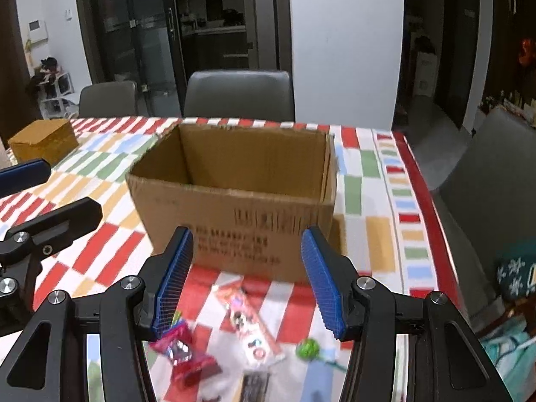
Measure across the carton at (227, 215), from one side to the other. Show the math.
True size ≈ 20.0 cm
Edges: (222, 270), (236, 126)
Size in the image = √((236 - 222)² + (270 - 126)²) = 145 px
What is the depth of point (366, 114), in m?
1.365
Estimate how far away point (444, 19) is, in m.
2.193
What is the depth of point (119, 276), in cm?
33.3
